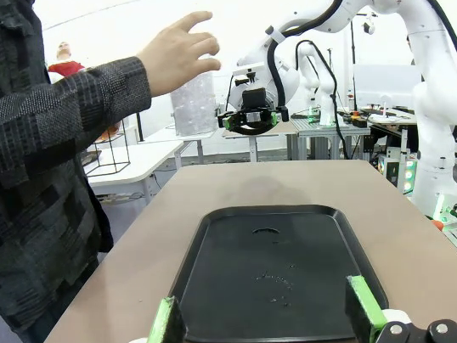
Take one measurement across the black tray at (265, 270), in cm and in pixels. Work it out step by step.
True size ≈ 26.7 cm
Edges: (177, 277), (373, 270)
Size in pixels = √((373 − 177)² + (277 − 270)²) = 196 px
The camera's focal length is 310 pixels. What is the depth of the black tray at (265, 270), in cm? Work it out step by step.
Depth = focal length × true size ÷ size in pixels = 310 × 26.7 ÷ 196 = 42.2 cm
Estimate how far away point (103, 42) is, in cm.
317.0
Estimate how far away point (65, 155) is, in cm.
32.5
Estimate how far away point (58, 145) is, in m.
0.307
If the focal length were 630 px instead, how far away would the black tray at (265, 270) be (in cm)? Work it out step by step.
Depth = focal length × true size ÷ size in pixels = 630 × 26.7 ÷ 196 = 85.8 cm
